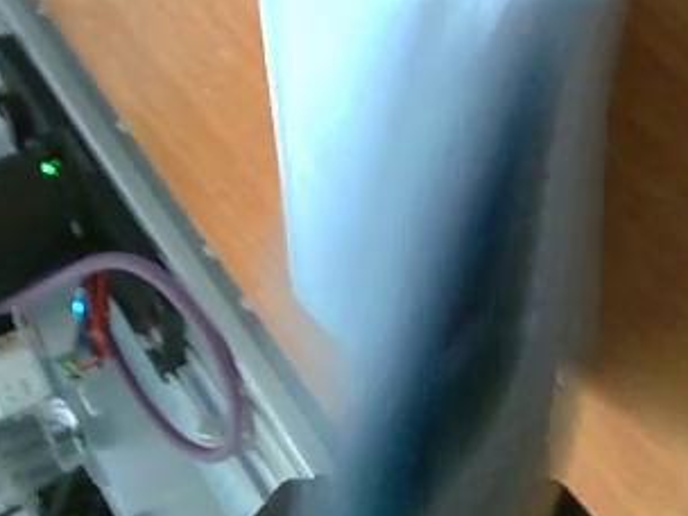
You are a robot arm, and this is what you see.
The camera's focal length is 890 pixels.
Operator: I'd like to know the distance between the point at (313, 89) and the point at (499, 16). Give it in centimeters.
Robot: 6.6 cm
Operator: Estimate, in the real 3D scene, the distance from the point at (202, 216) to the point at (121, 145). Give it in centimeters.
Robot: 7.1 cm
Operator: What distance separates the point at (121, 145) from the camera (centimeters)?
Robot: 37.2 cm
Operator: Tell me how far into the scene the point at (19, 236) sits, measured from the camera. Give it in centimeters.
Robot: 40.8 cm
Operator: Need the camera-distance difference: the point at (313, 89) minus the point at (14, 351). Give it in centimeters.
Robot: -71.5 cm
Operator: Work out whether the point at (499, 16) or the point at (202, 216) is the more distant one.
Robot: the point at (202, 216)
